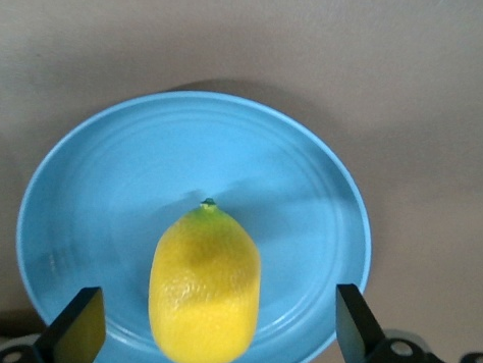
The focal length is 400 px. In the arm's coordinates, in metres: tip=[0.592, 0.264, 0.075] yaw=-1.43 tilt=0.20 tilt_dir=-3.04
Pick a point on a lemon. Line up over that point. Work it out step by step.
Lemon: at (205, 278)
Spot straight below the gripper: (224, 249)
Gap right in the picture ≈ -0.009 m
Gap up in the picture ≈ -0.009 m
Picture right, in the arm's axes = (cos(yaw), sin(yaw)) = (cos(-1.43), sin(-1.43)) = (0.140, -0.990)
Picture up, in the arm's axes = (-sin(yaw), cos(yaw)) = (0.990, 0.140)
Move = gap right · picture right + gap up · picture up = -0.009 · (0.140, -0.990) + (-0.009) · (0.990, 0.140) = (-0.010, 0.008) m
Goal = tip + move = (0.592, 0.264) + (-0.010, 0.008) = (0.582, 0.272) m
Distance to move = √((-0.010)² + 0.008²) = 0.013 m
Lined up before moving (within 0.02 m)? 0.013 < 0.02, so yes
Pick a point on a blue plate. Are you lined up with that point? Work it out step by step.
Blue plate: at (141, 163)
Spot straight below the gripper: (224, 249)
Gap right in the picture ≈ -0.048 m
Gap up in the picture ≈ 0.031 m
Picture right, in the arm's axes = (cos(yaw), sin(yaw)) = (cos(-1.43), sin(-1.43)) = (0.140, -0.990)
Picture up, in the arm's axes = (-sin(yaw), cos(yaw)) = (0.990, 0.140)
Move = gap right · picture right + gap up · picture up = -0.048 · (0.140, -0.990) + 0.031 · (0.990, 0.140) = (0.024, 0.052) m
Goal = tip + move = (0.592, 0.264) + (0.024, 0.052) = (0.616, 0.316) m
Distance to move = √(0.024² + 0.052²) = 0.057 m
Lined up (within 0.02 m)? 0.057 ≥ 0.02, so no
